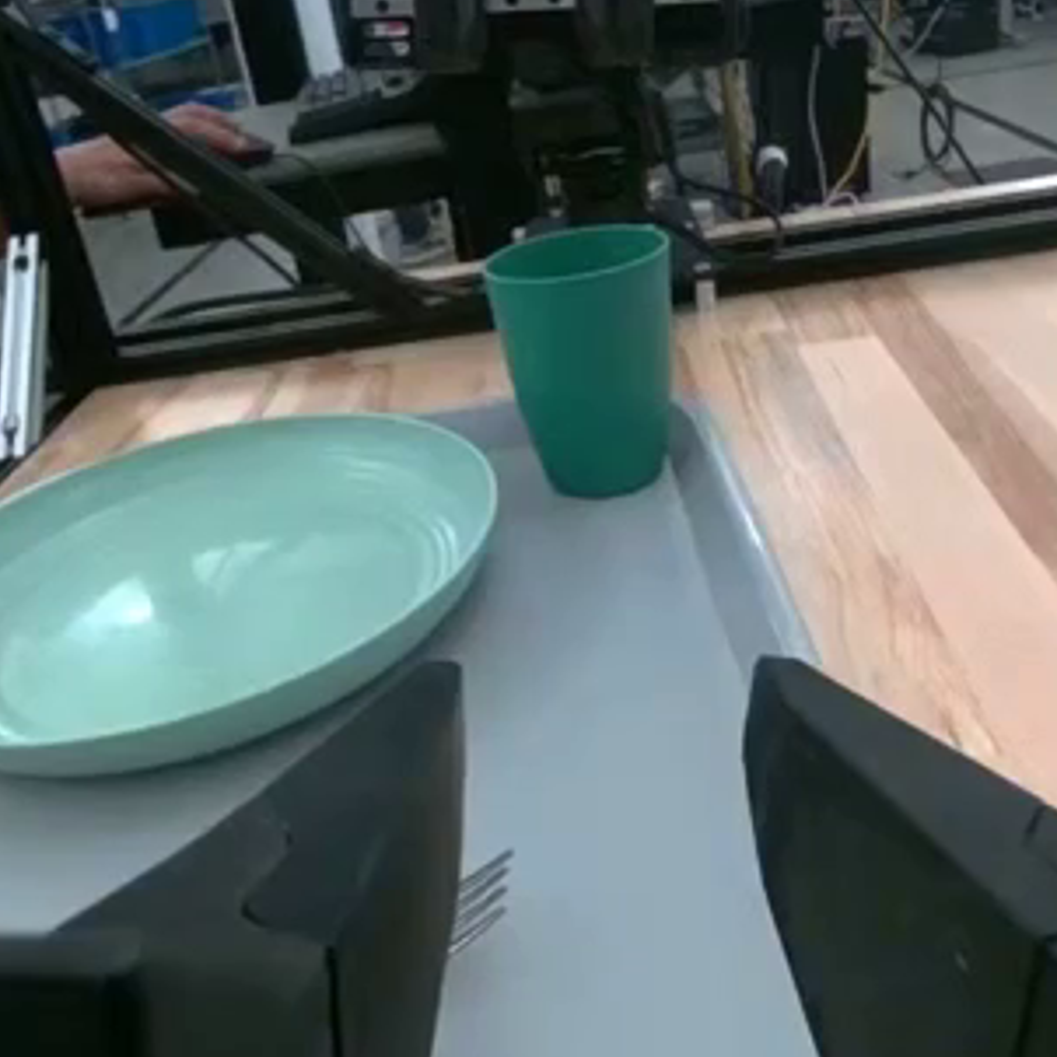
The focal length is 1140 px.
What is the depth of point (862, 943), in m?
0.078
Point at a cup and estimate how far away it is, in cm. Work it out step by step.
Location: (600, 460)
Edge pixels: (573, 231), (595, 496)
Size in pixels = sqrt((595 - 573)^2 + (496 - 231)^2) = 266 px
Physical size ≈ 12.4 cm
Depth = focal length * physical size / size in pixels = 1140 * 12.4 / 266 = 53.1 cm
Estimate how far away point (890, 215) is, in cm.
77.4
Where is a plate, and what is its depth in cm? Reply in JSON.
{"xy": [211, 579], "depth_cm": 48.8}
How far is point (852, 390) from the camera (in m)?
0.565
